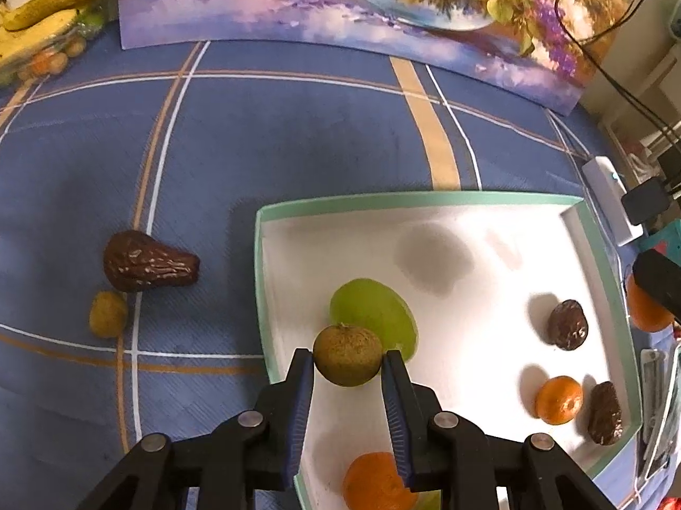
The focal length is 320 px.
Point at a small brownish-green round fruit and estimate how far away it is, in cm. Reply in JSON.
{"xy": [347, 355], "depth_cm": 11.0}
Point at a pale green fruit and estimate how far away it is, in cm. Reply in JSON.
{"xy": [380, 310], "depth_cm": 14.5}
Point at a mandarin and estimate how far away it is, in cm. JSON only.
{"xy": [376, 485], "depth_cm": 12.1}
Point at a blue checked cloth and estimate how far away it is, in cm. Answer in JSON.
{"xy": [285, 139], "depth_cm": 20.5}
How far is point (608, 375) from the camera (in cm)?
20.9
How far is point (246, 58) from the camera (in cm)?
23.3
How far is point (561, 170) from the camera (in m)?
0.289
